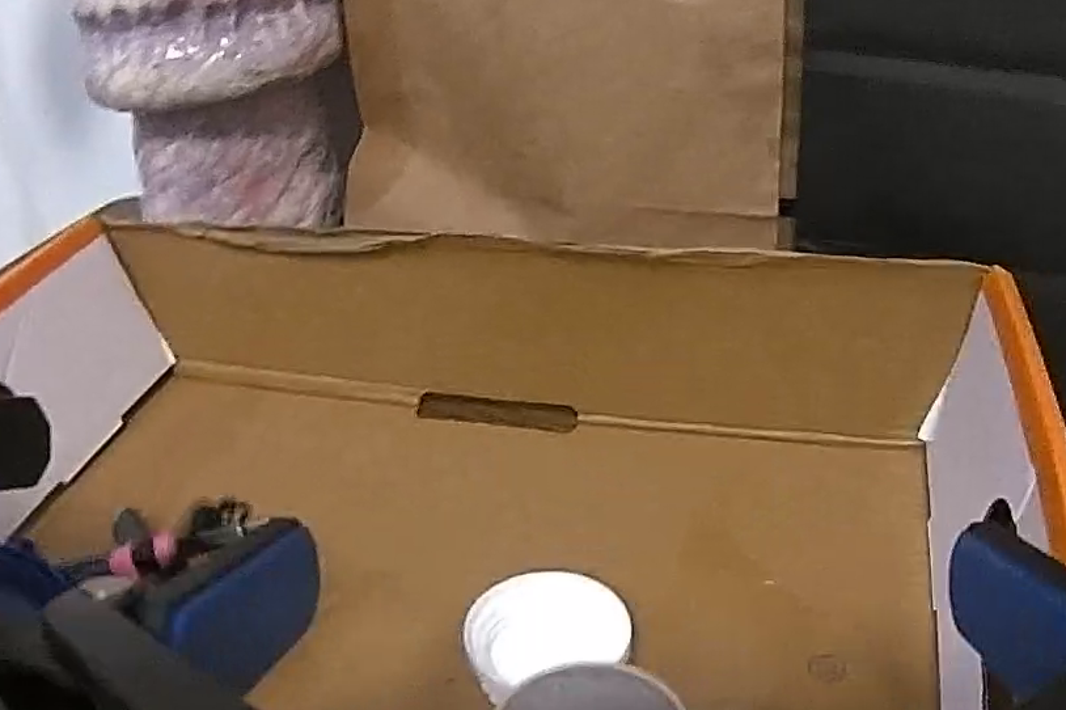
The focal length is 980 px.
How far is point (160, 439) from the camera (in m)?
0.329
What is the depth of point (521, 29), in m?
0.369
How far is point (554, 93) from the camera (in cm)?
37.3
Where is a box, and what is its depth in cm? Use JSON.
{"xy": [762, 443], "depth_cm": 32.5}
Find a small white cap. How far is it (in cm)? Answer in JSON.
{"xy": [544, 621], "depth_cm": 23.4}
